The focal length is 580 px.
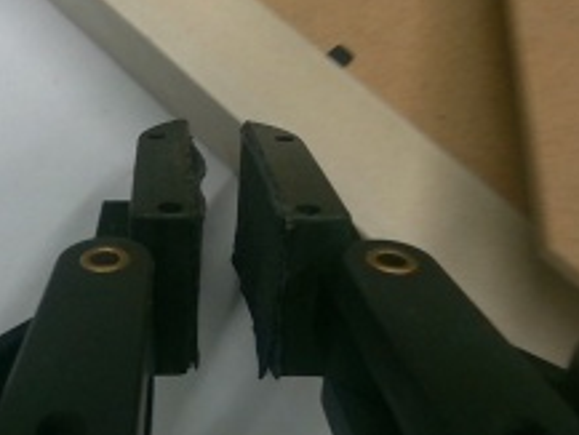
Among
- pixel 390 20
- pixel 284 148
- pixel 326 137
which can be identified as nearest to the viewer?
pixel 284 148

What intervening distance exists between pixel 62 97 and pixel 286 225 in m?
0.07

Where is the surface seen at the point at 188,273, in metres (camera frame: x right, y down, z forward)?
(-0.014, 0.008, 0.078)

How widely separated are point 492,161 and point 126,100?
0.08m

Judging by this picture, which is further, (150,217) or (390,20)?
(390,20)

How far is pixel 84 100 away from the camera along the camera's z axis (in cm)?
12.1

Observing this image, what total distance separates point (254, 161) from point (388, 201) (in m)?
0.03

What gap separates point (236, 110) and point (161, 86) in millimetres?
19

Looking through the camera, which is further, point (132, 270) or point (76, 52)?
point (76, 52)

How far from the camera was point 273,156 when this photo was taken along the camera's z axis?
9.3cm

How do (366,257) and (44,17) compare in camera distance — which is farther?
(44,17)

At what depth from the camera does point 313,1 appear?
13.8 cm

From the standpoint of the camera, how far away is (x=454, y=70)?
0.14 meters

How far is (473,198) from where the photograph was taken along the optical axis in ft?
0.39

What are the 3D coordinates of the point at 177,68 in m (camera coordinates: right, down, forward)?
(-0.021, -0.029, 0.108)

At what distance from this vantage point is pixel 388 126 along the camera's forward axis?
12.3cm

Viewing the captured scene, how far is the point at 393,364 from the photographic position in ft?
0.21

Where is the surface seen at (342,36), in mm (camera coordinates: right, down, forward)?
(12, -41, 134)

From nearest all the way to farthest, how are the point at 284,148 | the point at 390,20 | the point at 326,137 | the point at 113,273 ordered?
the point at 113,273, the point at 284,148, the point at 326,137, the point at 390,20

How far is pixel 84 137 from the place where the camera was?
11.7cm

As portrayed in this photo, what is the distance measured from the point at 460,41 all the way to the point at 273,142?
67 mm

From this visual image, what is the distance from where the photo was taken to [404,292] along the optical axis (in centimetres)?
7.3

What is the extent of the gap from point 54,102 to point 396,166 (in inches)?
2.86
